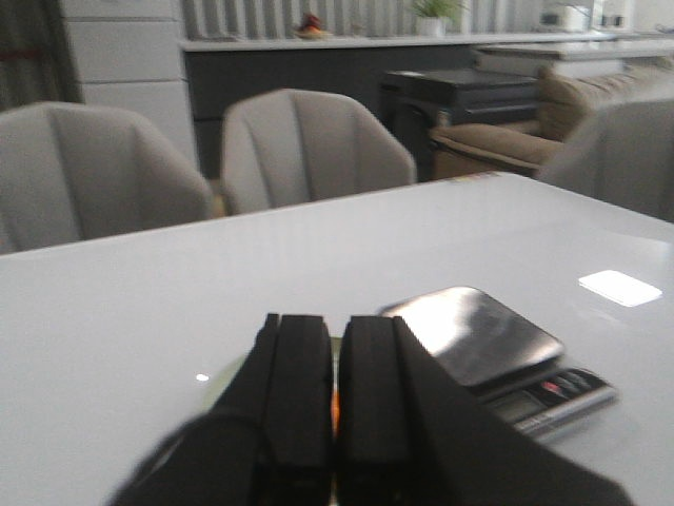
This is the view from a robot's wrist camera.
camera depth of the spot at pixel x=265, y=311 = 62.3 centimetres.
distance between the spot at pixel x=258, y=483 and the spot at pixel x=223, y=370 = 42.1 centimetres.
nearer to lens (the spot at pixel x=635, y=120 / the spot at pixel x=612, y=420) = The spot at pixel x=612, y=420.
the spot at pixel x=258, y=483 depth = 6.9 centimetres.
